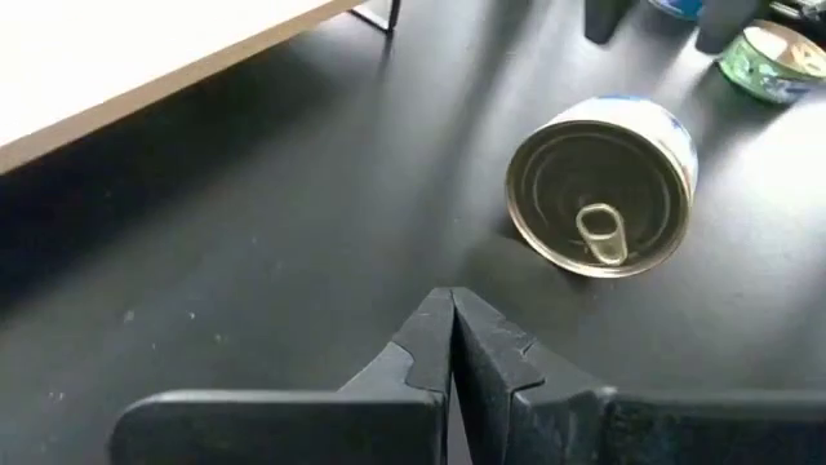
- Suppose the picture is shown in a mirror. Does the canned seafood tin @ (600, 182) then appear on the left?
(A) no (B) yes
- B
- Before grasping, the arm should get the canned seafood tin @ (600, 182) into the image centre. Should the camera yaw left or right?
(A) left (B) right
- B
